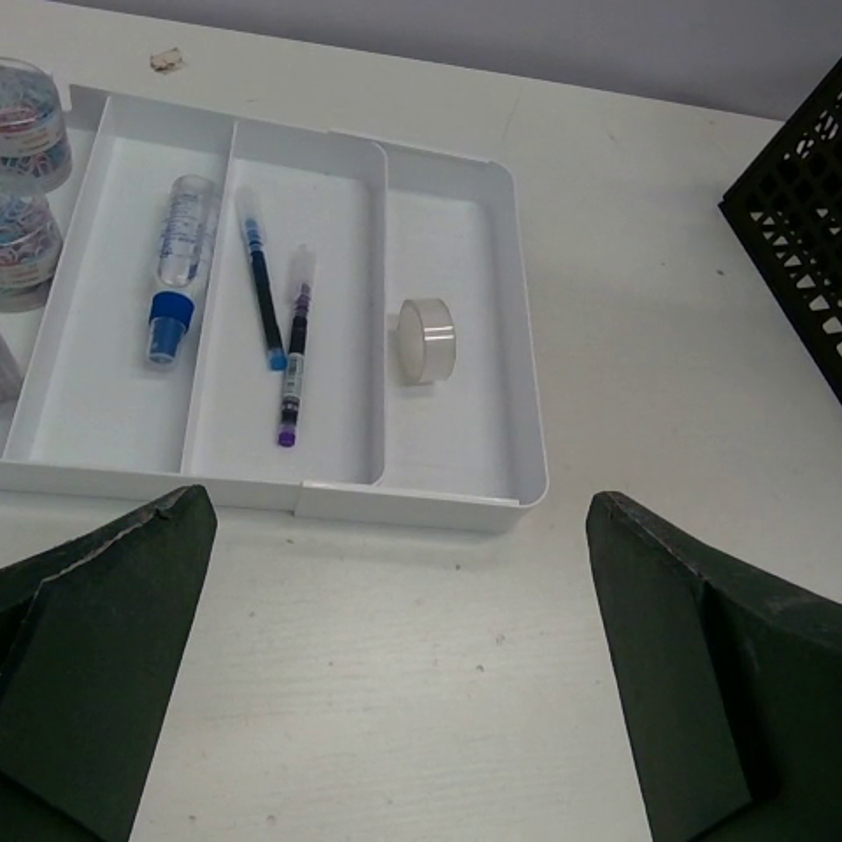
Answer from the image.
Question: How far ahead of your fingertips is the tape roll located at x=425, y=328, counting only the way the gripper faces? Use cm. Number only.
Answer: 21.7

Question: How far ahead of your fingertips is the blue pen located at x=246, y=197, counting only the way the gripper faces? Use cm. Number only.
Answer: 33.4

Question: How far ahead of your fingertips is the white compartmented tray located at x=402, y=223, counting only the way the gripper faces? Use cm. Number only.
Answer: 34.8

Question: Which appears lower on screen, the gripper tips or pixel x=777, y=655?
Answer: pixel x=777, y=655

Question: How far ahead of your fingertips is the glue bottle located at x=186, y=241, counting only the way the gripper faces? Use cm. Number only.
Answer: 25.8

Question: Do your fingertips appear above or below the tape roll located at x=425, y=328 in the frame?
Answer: below

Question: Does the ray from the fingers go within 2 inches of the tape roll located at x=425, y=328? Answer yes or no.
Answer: no

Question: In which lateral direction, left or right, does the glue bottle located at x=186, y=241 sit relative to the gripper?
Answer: left

